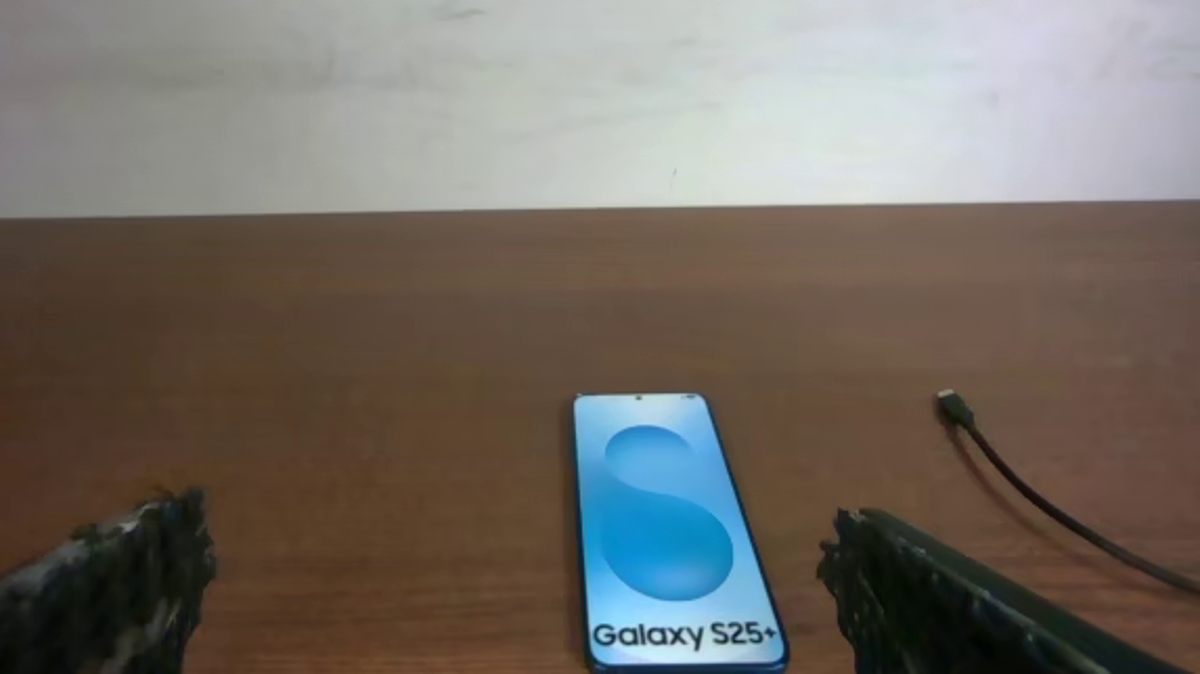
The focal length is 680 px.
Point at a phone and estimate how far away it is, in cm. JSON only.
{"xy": [681, 610], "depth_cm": 26.8}
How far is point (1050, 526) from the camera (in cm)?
31.0
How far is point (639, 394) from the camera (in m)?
0.382
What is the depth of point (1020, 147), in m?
0.602
